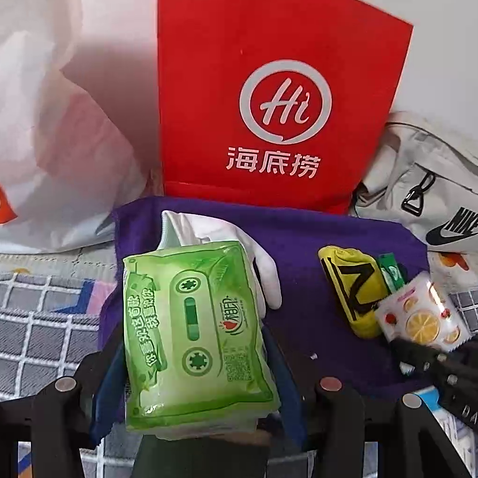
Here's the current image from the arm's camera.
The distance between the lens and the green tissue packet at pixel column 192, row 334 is 9.7 centimetres.
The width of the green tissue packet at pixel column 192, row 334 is 4.9 centimetres.
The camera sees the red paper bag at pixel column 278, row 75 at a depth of 20.1 centimetres.
